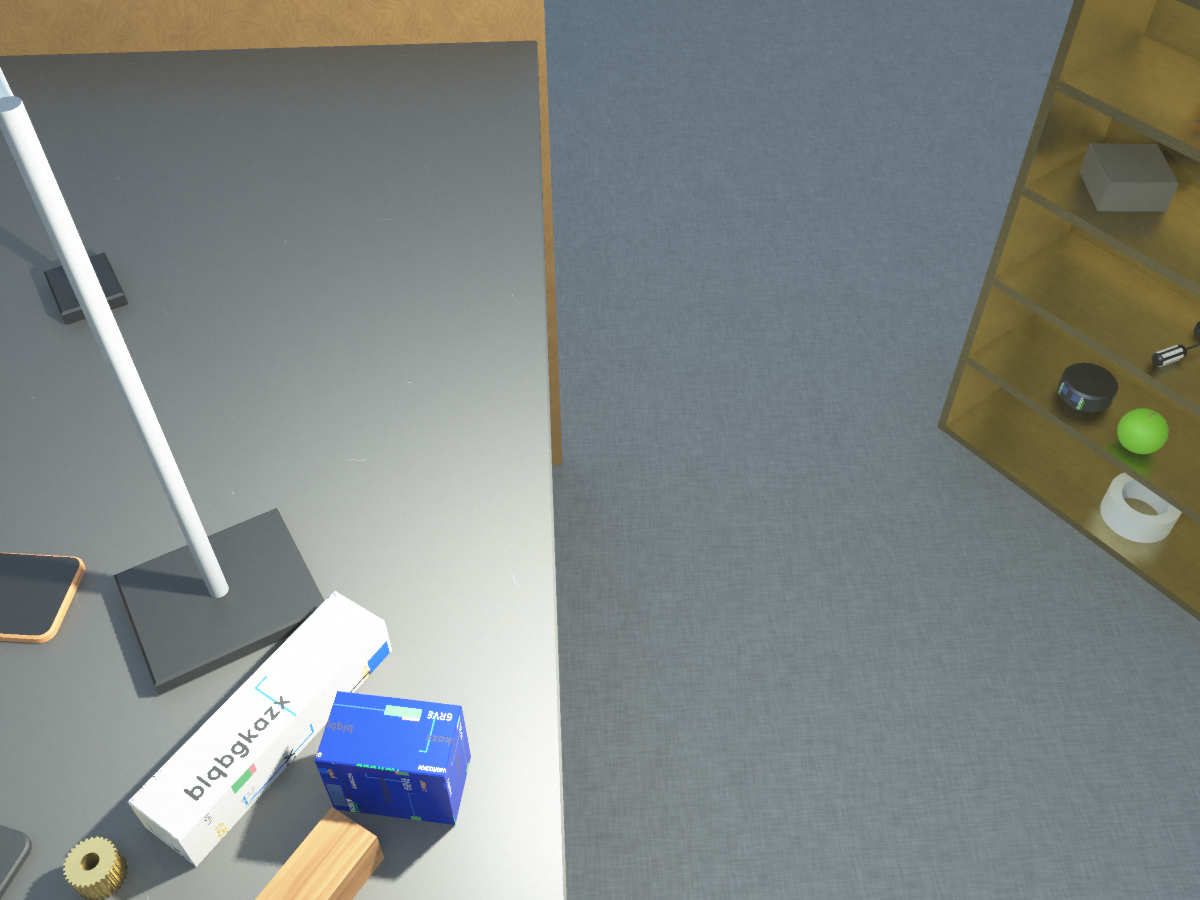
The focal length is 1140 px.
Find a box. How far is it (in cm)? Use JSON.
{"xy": [394, 757], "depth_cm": 68.3}
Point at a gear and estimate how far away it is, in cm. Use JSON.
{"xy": [95, 868], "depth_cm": 68.5}
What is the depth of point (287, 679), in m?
0.752
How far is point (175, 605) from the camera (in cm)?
82.1
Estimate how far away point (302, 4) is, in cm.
133.8
